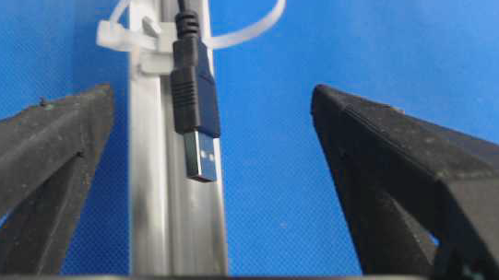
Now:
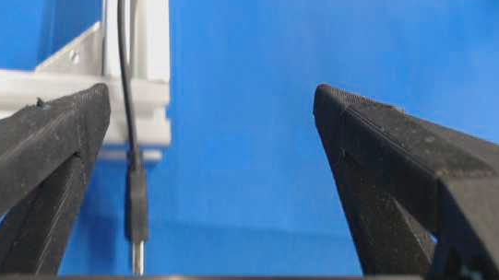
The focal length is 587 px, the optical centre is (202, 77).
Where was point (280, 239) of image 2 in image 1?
out of view
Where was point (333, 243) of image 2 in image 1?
out of view
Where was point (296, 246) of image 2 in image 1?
out of view
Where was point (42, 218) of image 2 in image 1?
on the gripper
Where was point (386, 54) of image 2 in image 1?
out of view
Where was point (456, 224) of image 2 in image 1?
on the gripper
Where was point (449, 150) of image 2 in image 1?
on the gripper
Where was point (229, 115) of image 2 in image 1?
out of view
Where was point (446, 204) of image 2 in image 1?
on the gripper
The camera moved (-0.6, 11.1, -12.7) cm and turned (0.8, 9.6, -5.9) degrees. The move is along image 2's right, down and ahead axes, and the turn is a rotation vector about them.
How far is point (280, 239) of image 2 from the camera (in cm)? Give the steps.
Match in image 1: out of view, so can't triangulate
Estimated depth ≈ 27.8 cm
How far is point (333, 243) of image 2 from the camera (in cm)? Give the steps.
Match in image 1: out of view, so can't triangulate
Estimated depth ≈ 28.5 cm
